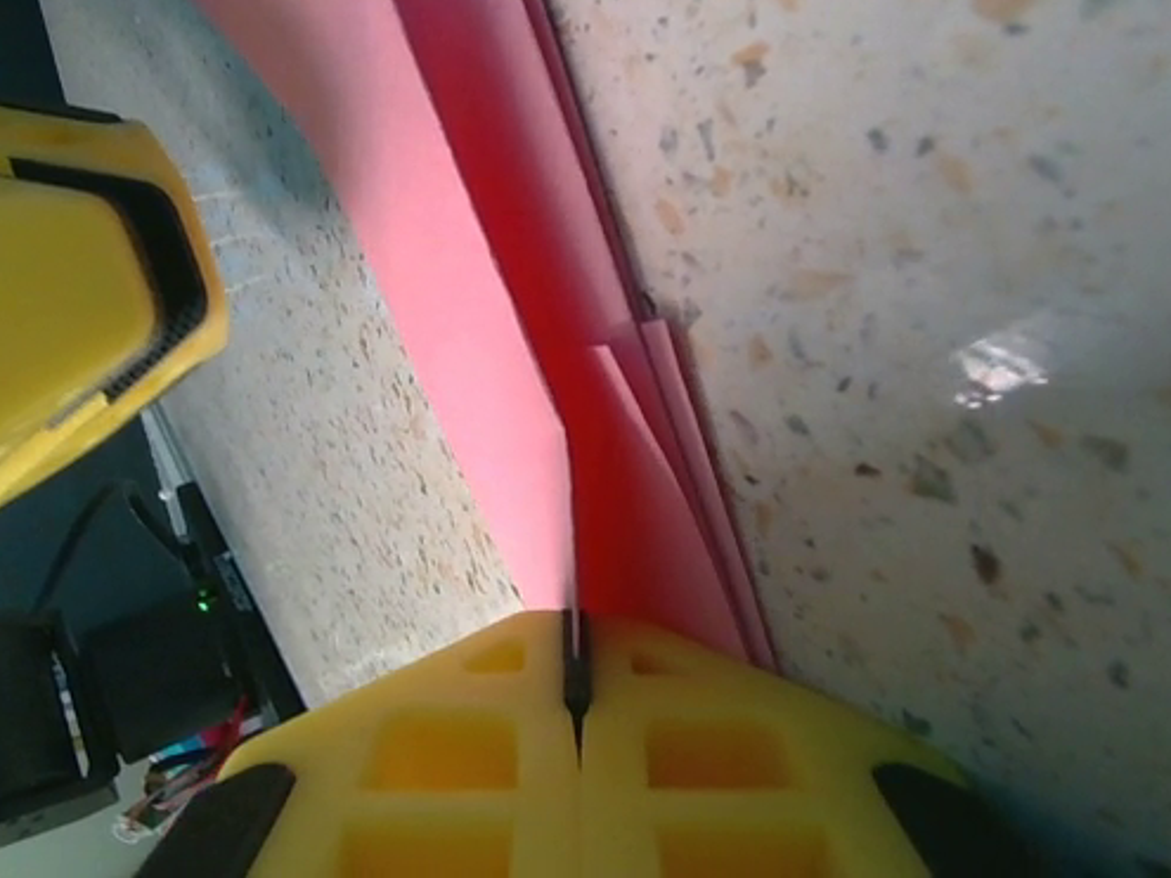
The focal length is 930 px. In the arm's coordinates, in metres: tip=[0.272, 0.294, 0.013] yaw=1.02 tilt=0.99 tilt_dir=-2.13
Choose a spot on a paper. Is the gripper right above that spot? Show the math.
Paper: at (495, 263)
Spot straight below the gripper: (643, 632)
Error right in the picture ~ -0.016 m
Error up in the picture ~ 0.037 m
Picture right, in the arm's axes = (cos(yaw), sin(yaw)) = (cos(1.02), sin(1.02)) = (0.523, 0.852)
Picture up, in the arm's axes = (-sin(yaw), cos(yaw)) = (-0.852, 0.523)
Move = error right * picture right + error up * picture up = -0.016 * (0.523, 0.852) + 0.037 * (-0.852, 0.523) = (-0.040, 0.006) m
New position = tip + move = (0.272, 0.294) + (-0.040, 0.006) = (0.232, 0.300) m
Distance to move = sqrt((-0.040)**2 + 0.006**2) = 0.040 m
Lined up (within 0.02 m)? 0.040 >= 0.02, so no
